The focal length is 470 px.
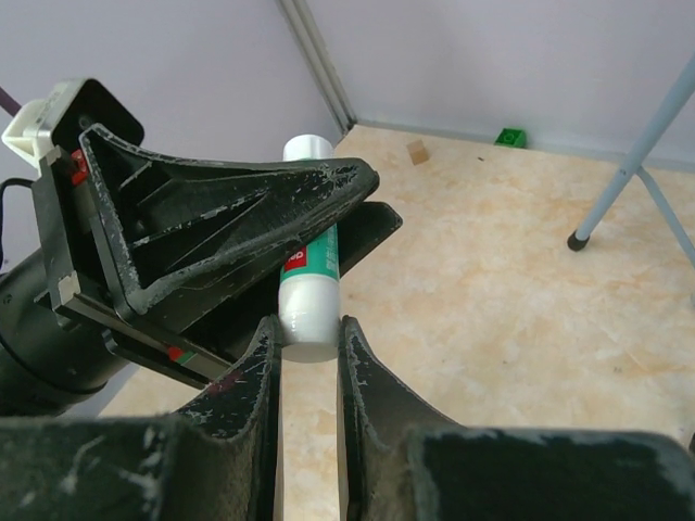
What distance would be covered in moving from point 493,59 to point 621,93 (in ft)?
0.54

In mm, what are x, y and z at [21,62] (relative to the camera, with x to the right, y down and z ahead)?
(-386, -234, 534)

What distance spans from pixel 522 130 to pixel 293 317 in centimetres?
65.6

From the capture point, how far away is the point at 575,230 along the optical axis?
52.4 cm

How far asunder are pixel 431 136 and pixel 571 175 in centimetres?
23.8

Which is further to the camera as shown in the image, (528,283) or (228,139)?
(228,139)

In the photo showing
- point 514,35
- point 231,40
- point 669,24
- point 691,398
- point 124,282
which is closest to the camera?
point 124,282

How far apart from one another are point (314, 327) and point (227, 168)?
0.214 feet

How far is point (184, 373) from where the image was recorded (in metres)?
0.16

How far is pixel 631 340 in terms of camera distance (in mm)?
459

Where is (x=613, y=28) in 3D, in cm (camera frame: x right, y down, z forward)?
(28.9, -25.3, 52.0)

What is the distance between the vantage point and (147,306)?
0.13 metres

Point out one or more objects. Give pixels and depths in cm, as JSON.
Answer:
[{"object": "green-and-white glue stick", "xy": [314, 277], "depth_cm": 14.2}]

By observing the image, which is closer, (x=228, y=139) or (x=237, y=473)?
(x=237, y=473)

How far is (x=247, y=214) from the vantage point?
153 mm

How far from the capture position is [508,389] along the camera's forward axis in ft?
1.55

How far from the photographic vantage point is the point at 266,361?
0.10 m

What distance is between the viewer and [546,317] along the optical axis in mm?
505
